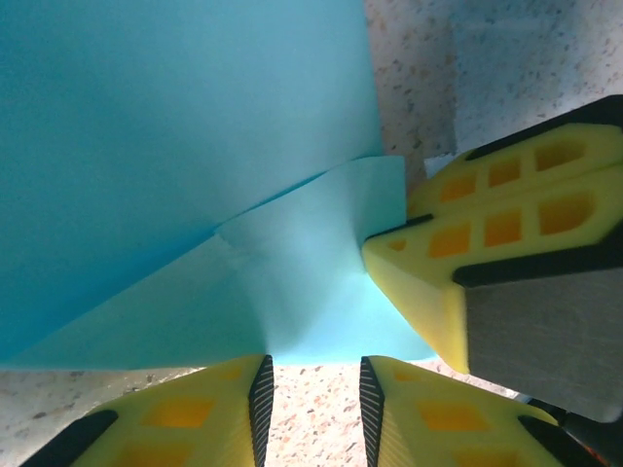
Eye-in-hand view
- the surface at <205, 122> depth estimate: 7 centimetres.
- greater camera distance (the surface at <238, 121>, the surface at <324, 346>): The surface at <324, 346>.
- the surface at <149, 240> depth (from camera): 8 centimetres.
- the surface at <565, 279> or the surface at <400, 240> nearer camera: The surface at <565, 279>.
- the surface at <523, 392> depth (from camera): 9 centimetres.
